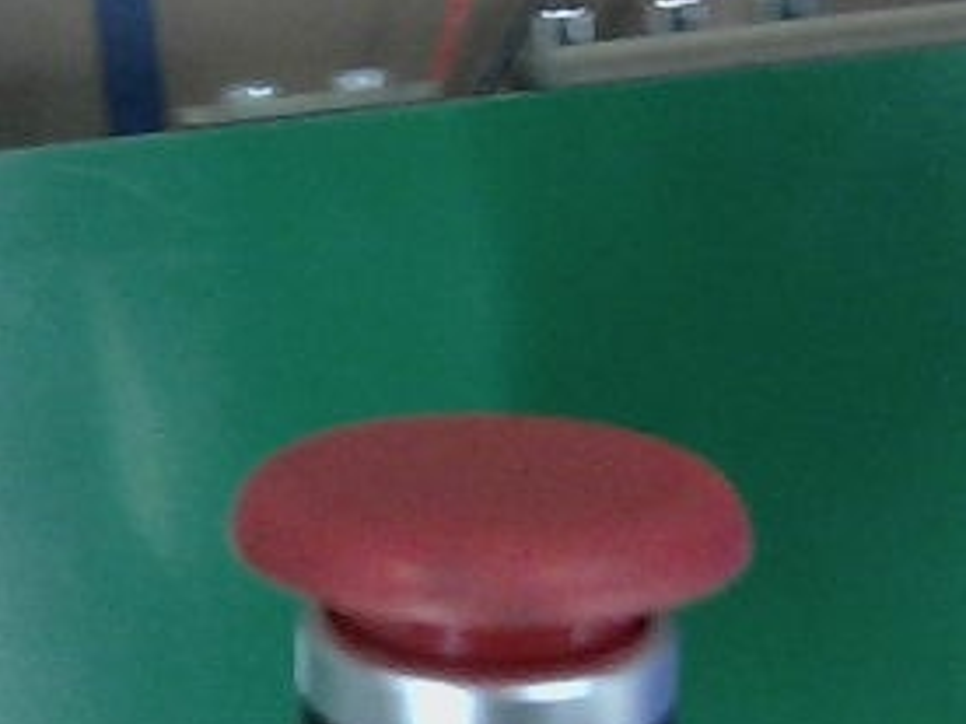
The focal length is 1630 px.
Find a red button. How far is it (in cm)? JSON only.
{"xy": [460, 540], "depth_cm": 12.8}
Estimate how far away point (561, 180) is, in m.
0.211
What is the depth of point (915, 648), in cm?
22.2
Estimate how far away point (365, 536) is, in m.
0.129
